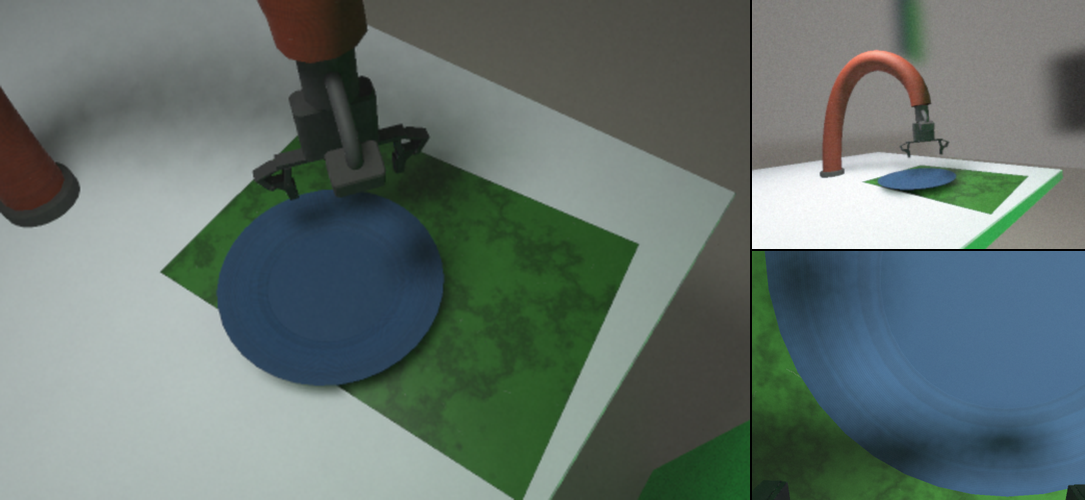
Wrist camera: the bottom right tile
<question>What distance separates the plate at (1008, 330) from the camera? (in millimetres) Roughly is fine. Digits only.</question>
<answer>149</answer>
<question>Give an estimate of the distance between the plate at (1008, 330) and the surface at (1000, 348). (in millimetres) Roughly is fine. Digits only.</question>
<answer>11</answer>
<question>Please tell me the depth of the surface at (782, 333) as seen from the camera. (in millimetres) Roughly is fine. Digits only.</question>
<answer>143</answer>
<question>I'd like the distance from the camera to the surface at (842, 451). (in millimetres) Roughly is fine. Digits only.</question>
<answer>182</answer>
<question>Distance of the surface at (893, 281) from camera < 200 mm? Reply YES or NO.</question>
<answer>YES.</answer>
